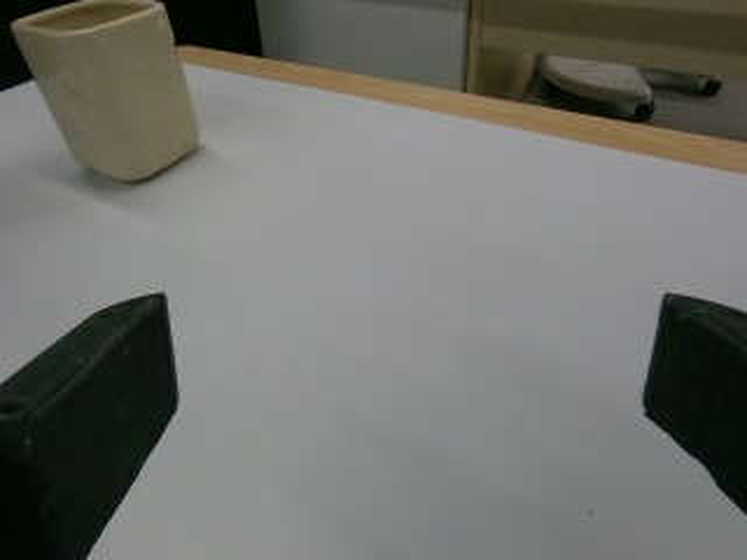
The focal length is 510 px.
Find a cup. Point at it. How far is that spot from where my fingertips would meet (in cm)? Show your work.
Where the fingertips would meet: pixel (403, 308), depth ≈ 11.2 cm
Cup: pixel (96, 43), depth ≈ 30.7 cm
Ahead = object depth − fingertip depth = 30.7 − 11.2 = 19.5 cm
Right of the fingertips ≈ -17.1 cm
Down from the fingertips ≈ -15.1 cm
Straight-line distance = √(ahead² + right² + down²) = √(19.5² + (-17.1)² + (-15.1)²) = 30.0 cm
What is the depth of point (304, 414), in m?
0.216
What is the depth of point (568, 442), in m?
0.199
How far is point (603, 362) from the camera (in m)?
0.226
